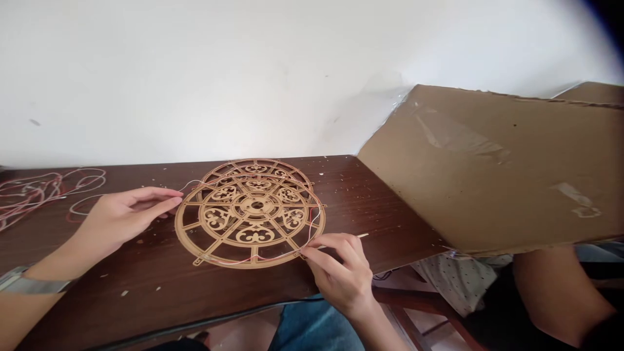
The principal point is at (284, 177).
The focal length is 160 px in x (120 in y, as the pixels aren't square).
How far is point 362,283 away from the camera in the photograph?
18.1 cm

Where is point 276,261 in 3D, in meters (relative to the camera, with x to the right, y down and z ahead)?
(-0.011, 0.146, 0.206)

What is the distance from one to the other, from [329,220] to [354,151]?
0.344 metres

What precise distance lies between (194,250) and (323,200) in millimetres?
276

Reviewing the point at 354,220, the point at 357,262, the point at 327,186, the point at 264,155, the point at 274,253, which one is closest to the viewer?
the point at 357,262

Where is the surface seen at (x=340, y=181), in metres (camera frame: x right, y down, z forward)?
(0.154, 0.014, 0.434)

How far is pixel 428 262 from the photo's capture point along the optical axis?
0.599m

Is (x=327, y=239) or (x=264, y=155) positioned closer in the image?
(x=327, y=239)

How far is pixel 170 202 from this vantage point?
26.6 centimetres

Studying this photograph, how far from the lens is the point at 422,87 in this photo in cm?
35.2

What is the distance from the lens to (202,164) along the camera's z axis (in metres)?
0.416

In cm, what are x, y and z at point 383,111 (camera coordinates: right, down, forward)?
(25.5, -22.7, 40.9)

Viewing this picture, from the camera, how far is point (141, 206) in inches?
10.54

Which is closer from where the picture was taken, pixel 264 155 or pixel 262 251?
pixel 262 251

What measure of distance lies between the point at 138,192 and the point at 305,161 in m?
0.391

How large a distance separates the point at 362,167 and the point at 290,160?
23.4 centimetres

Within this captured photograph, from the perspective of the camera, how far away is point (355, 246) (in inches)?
8.51

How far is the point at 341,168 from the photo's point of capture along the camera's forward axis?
483mm

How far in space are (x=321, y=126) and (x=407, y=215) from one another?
0.359 m

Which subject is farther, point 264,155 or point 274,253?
point 264,155

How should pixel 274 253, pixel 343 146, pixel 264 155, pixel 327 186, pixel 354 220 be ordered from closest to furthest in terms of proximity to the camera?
pixel 274 253, pixel 354 220, pixel 327 186, pixel 264 155, pixel 343 146

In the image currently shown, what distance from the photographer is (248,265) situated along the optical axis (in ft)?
0.663

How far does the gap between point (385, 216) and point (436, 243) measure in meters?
0.114
